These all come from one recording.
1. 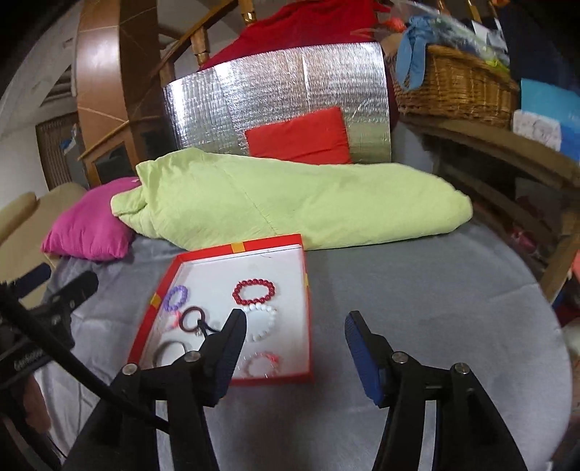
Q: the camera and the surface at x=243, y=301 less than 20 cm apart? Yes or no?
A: no
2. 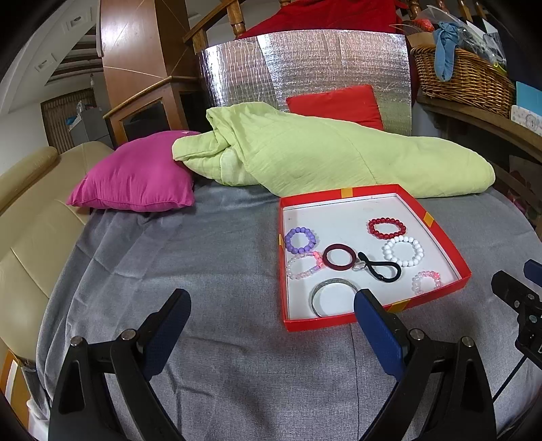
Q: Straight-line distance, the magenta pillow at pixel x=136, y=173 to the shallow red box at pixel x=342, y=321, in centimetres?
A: 55.3
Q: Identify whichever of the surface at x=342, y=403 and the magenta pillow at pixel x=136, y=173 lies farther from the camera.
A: magenta pillow at pixel x=136, y=173
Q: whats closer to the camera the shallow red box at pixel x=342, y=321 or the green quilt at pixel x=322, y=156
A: shallow red box
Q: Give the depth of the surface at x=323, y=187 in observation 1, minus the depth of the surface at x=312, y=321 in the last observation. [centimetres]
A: 19.9
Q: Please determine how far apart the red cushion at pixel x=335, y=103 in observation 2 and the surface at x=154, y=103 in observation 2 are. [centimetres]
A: 79.5
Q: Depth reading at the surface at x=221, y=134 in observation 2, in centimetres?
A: 44.3
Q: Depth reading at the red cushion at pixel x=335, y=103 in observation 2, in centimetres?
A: 75.0
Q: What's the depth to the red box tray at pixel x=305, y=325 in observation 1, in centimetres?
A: 27.6
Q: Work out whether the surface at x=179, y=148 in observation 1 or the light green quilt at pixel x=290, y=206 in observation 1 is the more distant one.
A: surface at x=179, y=148 in observation 1
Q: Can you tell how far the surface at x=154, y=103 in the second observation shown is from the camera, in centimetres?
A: 67.0
